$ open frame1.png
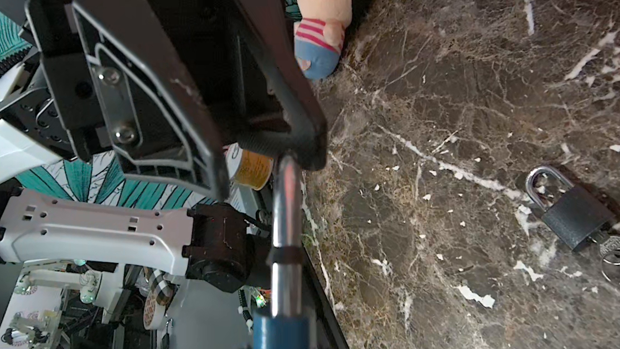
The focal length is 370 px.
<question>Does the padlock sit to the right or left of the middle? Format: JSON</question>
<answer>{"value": "right"}</answer>
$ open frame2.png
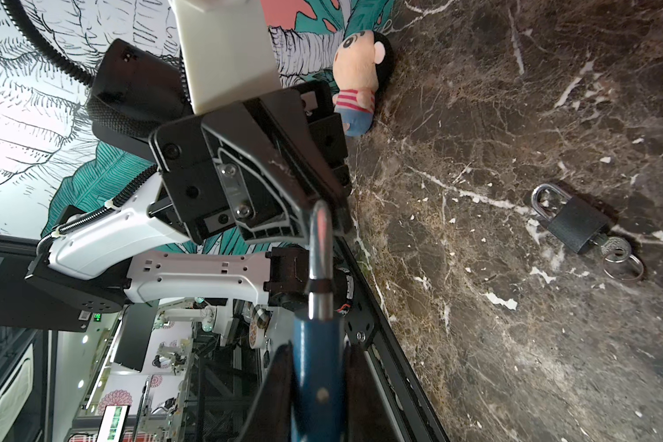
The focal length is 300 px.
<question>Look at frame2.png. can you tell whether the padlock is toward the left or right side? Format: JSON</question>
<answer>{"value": "right"}</answer>
